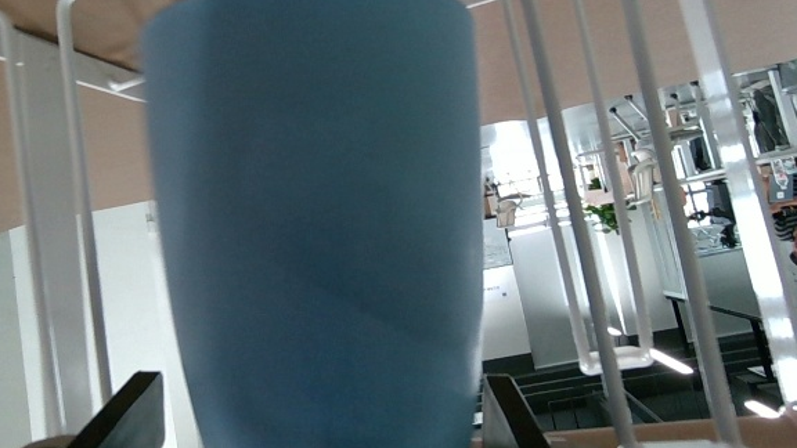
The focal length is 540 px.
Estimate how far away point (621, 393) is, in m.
0.113
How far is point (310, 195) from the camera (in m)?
0.099
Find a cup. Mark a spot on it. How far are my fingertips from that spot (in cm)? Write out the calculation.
Where the fingertips would meet: at (324, 382), depth ≈ 16.4 cm
Cup: at (318, 244), depth ≈ 10.0 cm
Forward = object depth - fingertip depth = 10.0 - 16.4 = -6.4 cm
Right of the fingertips ≈ 0.3 cm
Down from the fingertips ≈ -5.0 cm
Distance = √(forward² + right² + down²) = √((-6.4)² + 0.3² + (-5.0)²) = 8.1 cm
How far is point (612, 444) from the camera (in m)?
0.151
